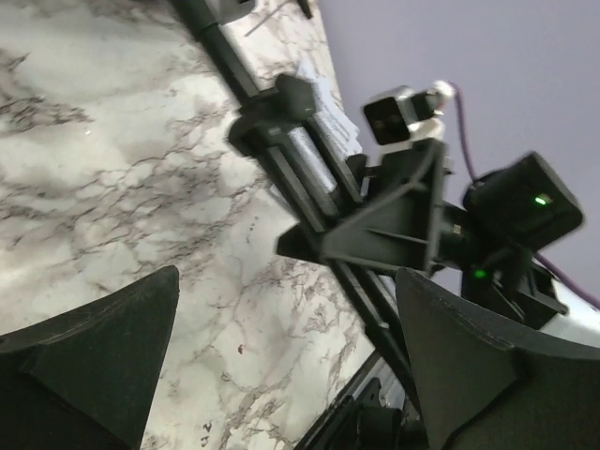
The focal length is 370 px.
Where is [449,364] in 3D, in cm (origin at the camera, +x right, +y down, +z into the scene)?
(3.8, 3.5, 9.5)

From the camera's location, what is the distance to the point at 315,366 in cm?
49.8

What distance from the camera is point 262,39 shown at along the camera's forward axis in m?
0.548

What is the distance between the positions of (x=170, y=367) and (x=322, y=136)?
23.1 centimetres

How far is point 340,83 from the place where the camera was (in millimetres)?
794

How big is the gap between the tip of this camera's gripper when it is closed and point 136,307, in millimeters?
59

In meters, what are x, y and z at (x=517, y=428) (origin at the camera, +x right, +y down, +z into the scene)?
(0.040, 0.037, 0.067)

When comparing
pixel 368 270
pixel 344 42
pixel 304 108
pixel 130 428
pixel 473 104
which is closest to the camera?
pixel 130 428

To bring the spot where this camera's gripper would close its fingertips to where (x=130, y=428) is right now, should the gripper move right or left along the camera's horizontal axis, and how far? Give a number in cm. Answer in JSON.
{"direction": "left", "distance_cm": 4.4}

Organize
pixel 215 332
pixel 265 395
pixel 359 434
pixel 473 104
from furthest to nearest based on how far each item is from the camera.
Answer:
pixel 473 104 → pixel 359 434 → pixel 265 395 → pixel 215 332

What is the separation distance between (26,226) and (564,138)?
2.418ft

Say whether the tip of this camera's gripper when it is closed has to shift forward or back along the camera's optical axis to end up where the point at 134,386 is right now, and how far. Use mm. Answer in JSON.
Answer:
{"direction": "back", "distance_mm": 40}

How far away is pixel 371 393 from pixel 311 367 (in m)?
0.169

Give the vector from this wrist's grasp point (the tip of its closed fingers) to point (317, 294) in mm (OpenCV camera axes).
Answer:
(27, 76, 386)

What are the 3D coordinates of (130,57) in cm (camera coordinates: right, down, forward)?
(-16.1, -16.1, 34.0)

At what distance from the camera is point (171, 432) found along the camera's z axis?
302 millimetres

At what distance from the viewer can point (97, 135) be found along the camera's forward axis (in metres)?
0.298

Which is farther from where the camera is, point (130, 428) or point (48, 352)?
point (130, 428)

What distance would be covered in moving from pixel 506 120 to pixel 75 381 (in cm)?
73.6

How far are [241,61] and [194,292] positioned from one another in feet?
0.722

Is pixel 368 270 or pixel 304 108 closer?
pixel 304 108

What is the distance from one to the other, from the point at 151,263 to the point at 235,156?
17.9 centimetres

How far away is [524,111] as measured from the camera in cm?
63.1

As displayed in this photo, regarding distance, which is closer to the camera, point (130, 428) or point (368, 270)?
point (130, 428)

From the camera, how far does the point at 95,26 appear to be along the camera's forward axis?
31.5 centimetres

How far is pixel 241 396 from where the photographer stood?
0.375 metres

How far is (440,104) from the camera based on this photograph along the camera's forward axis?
303 mm
